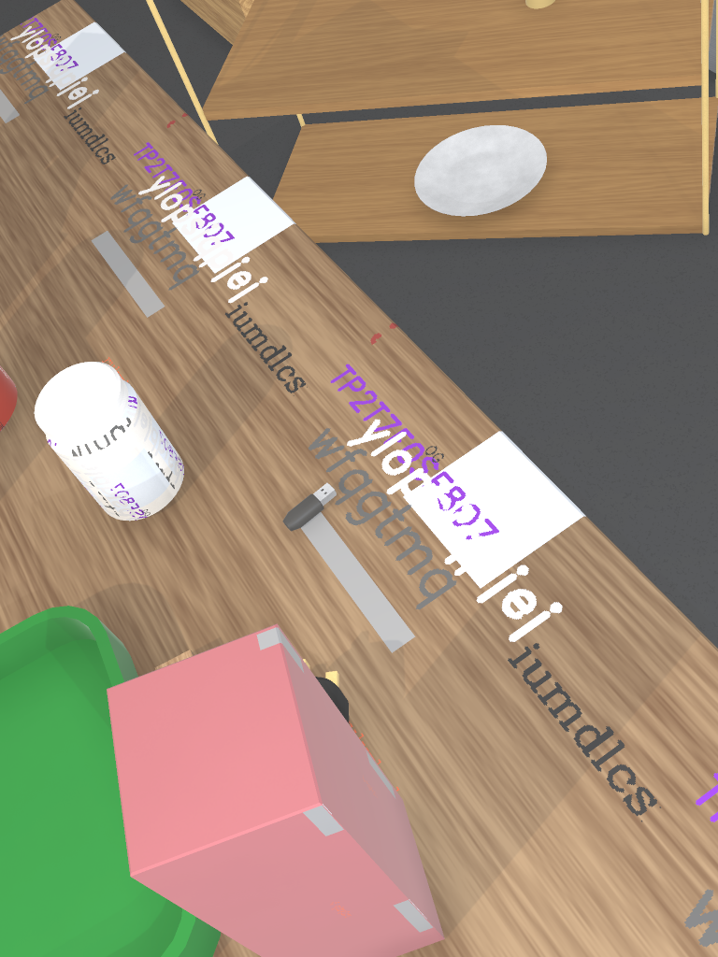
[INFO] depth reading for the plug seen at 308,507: 0.656 metres
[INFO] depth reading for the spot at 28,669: 0.652 metres
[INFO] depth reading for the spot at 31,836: 0.587 metres
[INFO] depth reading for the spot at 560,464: 1.461 metres
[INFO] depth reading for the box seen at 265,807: 0.348 metres
